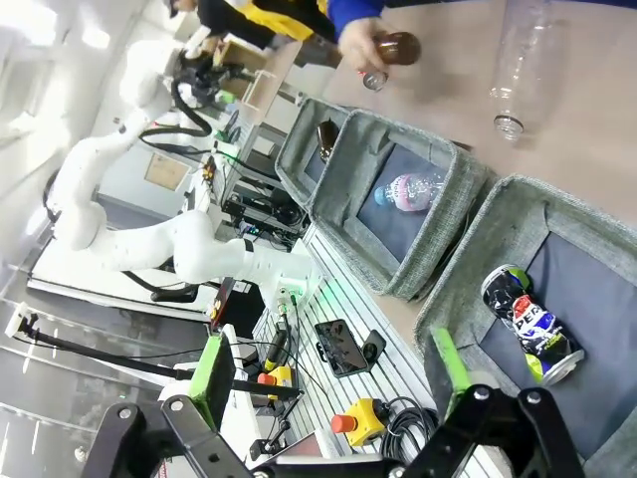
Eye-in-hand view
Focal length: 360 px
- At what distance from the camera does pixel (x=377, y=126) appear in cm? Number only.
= 62.7
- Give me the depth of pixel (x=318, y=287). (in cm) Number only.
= 101.3
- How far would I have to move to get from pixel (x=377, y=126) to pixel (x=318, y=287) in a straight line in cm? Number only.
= 52.1
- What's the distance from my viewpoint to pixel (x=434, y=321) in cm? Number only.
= 39.7
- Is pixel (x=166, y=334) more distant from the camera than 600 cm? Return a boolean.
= False
